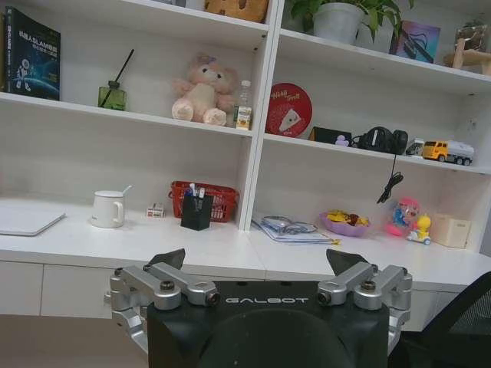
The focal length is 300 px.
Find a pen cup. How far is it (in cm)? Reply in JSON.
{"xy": [196, 208], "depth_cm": 97.8}
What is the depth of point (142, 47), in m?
1.139
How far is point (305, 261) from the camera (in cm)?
83.9
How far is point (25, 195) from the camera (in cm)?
109.7
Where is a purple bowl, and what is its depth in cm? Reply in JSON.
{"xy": [338, 228], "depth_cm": 118.9}
